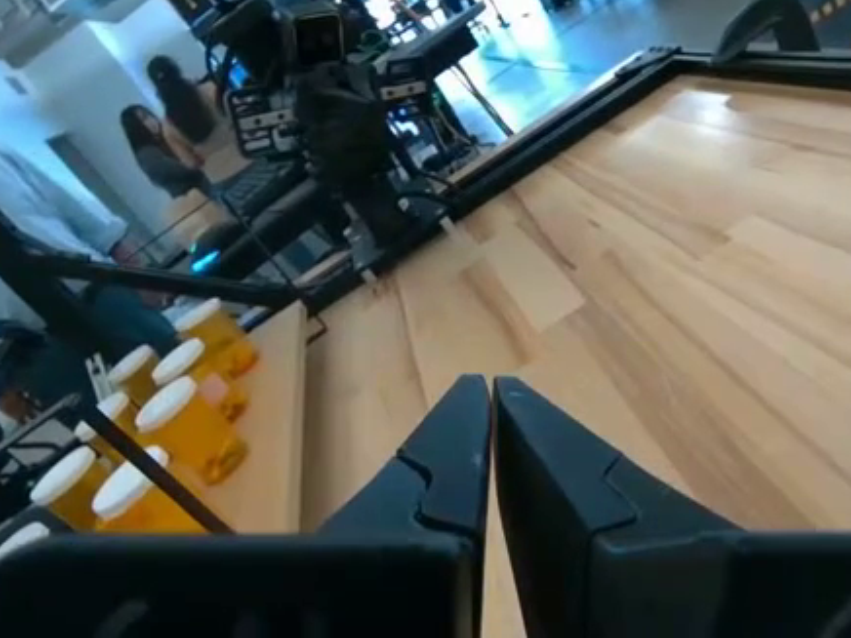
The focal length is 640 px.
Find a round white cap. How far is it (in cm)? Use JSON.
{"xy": [168, 402], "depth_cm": 40.5}
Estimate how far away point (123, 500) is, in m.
0.32
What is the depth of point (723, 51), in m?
0.60
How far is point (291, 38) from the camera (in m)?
0.54
